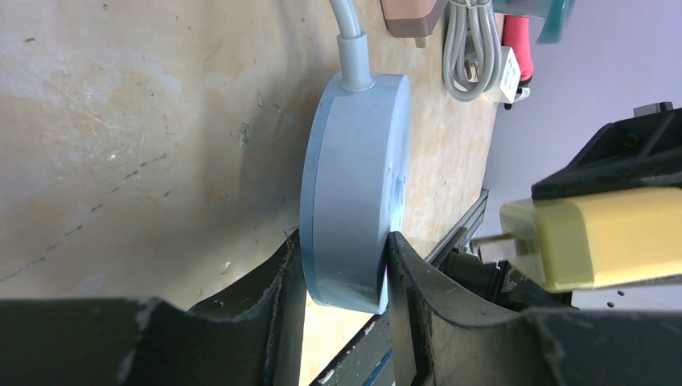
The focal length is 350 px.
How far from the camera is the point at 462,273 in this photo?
448 millimetres

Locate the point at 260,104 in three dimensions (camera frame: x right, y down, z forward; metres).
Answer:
(-0.033, -0.034, 0.134)

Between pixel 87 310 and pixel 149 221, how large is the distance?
0.080 meters

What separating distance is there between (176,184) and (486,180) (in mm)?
717

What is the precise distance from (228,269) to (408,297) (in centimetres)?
8.1

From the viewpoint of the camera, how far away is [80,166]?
3.41 inches

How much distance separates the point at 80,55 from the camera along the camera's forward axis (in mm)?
82

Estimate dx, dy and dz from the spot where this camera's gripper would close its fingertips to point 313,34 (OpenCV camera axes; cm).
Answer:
(-1.5, -8.9, 0.3)

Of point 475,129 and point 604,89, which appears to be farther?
point 604,89

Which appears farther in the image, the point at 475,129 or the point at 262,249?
the point at 475,129

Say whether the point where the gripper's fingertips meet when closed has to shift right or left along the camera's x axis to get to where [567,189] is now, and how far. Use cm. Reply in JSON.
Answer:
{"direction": "right", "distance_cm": 7.7}

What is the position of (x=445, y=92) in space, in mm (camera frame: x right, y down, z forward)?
(94, -96, 331)

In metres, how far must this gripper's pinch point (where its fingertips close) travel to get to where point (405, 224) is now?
0.178

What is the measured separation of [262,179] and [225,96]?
38 millimetres

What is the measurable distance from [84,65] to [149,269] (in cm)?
6.1

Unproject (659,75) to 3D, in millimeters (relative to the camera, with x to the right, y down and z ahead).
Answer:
(509, -192, 559)

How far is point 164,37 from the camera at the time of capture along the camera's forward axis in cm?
9.7

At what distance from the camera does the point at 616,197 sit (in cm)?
10.9

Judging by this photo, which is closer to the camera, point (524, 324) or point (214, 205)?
point (524, 324)

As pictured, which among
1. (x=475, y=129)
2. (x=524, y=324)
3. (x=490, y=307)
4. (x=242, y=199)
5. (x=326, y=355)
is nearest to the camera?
(x=524, y=324)

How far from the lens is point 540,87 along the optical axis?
2.122 feet

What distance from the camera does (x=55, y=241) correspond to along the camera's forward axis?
0.086 m

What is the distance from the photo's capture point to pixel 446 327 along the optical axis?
5.5cm

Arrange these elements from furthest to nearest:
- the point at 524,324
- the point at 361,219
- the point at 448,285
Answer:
1. the point at 361,219
2. the point at 448,285
3. the point at 524,324

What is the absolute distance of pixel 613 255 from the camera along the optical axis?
10.4 centimetres

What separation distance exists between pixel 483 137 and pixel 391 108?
483 mm

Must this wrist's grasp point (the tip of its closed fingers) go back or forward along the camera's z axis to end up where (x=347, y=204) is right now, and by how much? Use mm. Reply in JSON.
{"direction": "back", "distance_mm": 35}
